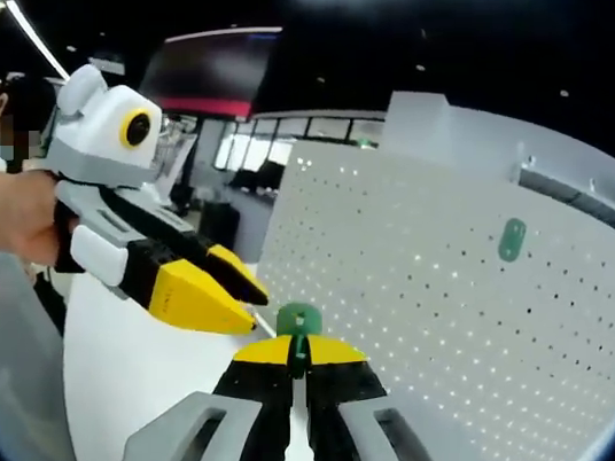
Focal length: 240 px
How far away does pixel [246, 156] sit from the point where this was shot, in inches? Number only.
210.6
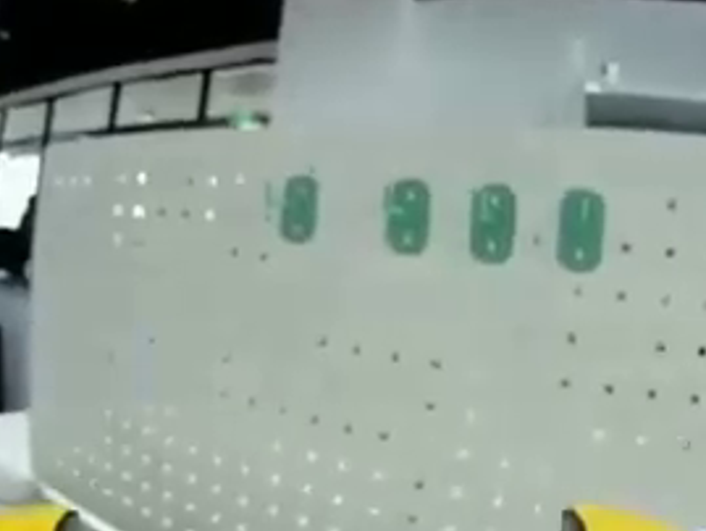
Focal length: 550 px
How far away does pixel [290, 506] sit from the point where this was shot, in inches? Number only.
14.4
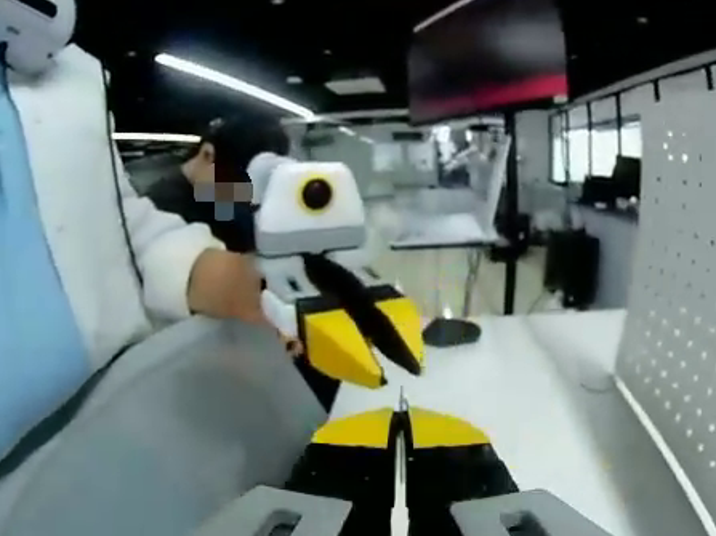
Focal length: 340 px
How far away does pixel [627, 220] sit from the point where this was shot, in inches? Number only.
68.7
